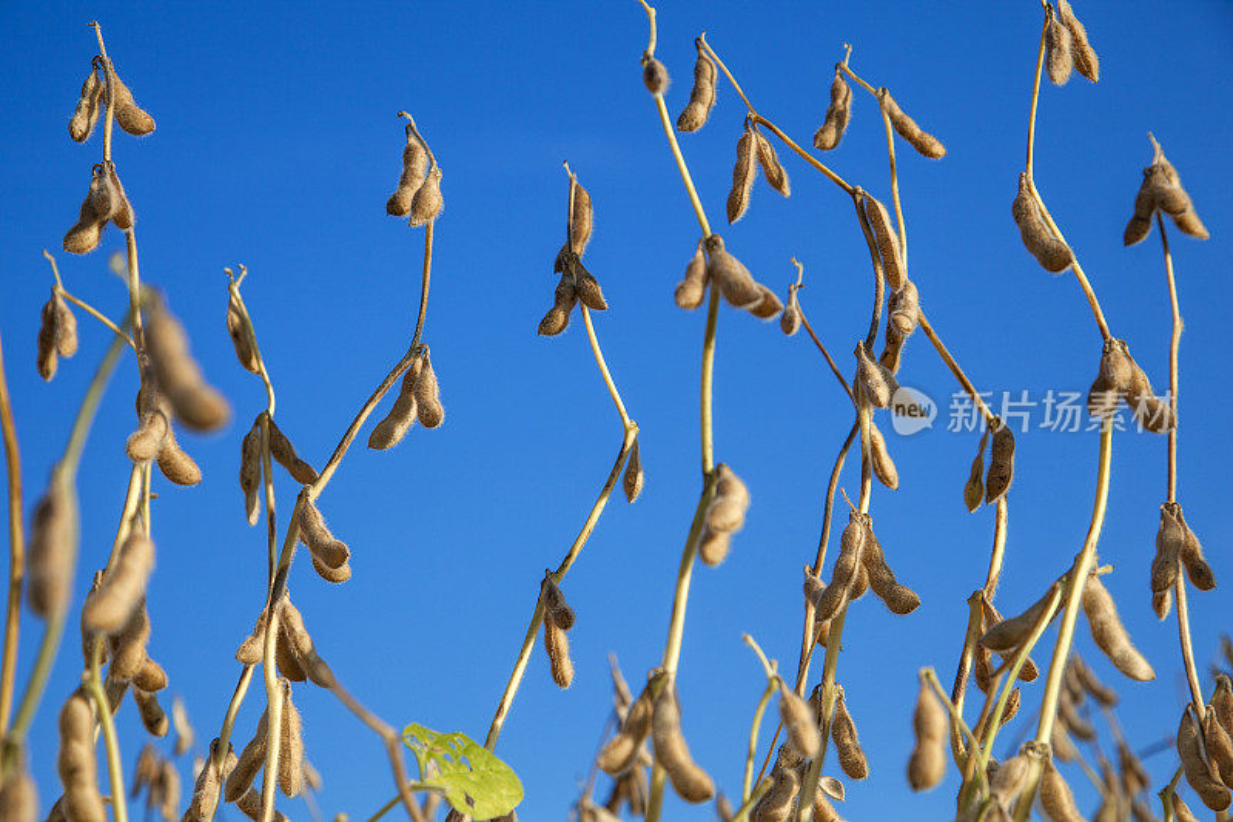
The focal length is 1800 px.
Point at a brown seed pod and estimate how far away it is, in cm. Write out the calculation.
Location: (51, 549)
Opposite edges: (43, 617), (59, 481)
Apparent size = √((59 - 43)² + (617 - 481)²) = 137 px
Physical size ≈ 3.7 cm
Distance = focal length · physical size / apparent size = 1800 · 3.7 / 137 = 48.6 cm
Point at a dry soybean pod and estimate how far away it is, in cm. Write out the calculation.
Location: (677, 748)
Opposite edges: (657, 694), (697, 802)
Apparent size = √((697 - 657)² + (802 - 694)²) = 115 px
Physical size ≈ 3.7 cm
Distance = focal length · physical size / apparent size = 1800 · 3.7 / 115 = 57.9 cm
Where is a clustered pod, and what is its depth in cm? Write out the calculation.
Location: (557, 633)
Opposite edges: (550, 574), (563, 687)
Apparent size = √((563 - 550)² + (687 - 574)²) = 114 px
Physical size ≈ 4.7 cm
Distance = focal length · physical size / apparent size = 1800 · 4.7 / 114 = 74.2 cm
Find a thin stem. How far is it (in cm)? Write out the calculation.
Location: (1068, 616)
Opposite edges: (1022, 819), (1108, 421)
Apparent size = √((1108 - 1022)² + (819 - 421)²) = 407 px
Physical size ≈ 14.7 cm
Distance = focal length · physical size / apparent size = 1800 · 14.7 / 407 = 65.0 cm
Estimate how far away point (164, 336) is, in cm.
47.6
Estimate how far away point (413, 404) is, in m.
0.789
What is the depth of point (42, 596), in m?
0.485
